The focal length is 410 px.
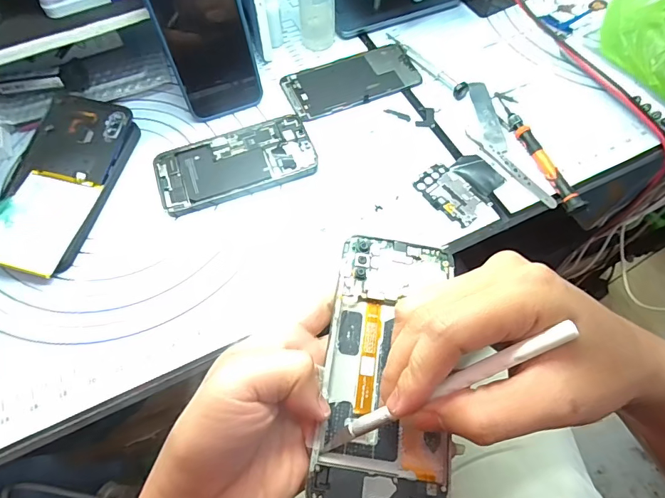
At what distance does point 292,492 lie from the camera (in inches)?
8.23

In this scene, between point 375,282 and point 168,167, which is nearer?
point 375,282

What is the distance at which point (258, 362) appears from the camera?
204 millimetres

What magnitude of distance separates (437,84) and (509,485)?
43.1 centimetres

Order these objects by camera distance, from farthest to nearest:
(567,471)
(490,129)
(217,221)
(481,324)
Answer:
(567,471) → (490,129) → (217,221) → (481,324)

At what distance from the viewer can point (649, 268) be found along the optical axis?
1.06 m

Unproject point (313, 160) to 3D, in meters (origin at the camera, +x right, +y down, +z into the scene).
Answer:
(-0.018, -0.082, 0.381)

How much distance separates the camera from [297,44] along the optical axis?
46.1 cm

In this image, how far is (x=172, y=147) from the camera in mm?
393

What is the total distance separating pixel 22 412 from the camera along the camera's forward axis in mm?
290

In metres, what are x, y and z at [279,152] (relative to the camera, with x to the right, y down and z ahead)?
(-0.049, -0.089, 0.380)

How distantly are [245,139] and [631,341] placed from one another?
33.4cm

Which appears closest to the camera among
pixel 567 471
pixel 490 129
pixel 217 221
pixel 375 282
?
pixel 375 282

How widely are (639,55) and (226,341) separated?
48.5cm

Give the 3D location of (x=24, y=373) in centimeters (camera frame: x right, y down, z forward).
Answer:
(-22.5, 9.1, 30.0)

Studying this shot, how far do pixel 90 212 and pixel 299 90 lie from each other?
231 millimetres

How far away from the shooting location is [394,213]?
36.7 cm

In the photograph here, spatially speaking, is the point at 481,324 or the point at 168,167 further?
the point at 168,167

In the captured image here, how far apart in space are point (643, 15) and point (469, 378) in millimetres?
450

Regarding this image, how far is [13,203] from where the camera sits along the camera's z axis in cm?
34.2

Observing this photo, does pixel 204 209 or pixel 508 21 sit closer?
pixel 204 209

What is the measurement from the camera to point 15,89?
39.0cm

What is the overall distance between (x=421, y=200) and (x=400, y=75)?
0.16 metres
